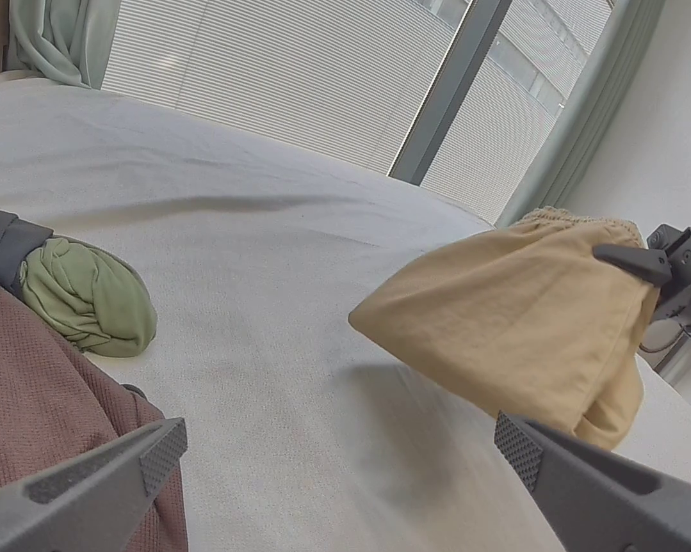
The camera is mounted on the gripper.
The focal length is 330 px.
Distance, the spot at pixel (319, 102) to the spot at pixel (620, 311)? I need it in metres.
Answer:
That's roughly 1.267 m.
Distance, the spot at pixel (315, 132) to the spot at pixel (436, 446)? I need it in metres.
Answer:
That's roughly 1.238 m.
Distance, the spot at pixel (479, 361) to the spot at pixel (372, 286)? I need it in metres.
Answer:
That's roughly 0.299 m.
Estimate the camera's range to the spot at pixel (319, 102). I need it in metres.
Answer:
Approximately 1.198 m.
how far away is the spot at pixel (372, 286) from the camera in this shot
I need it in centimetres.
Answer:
Looks like 50.3 cm.
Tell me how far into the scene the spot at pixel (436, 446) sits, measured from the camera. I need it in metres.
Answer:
The depth is 0.305 m.
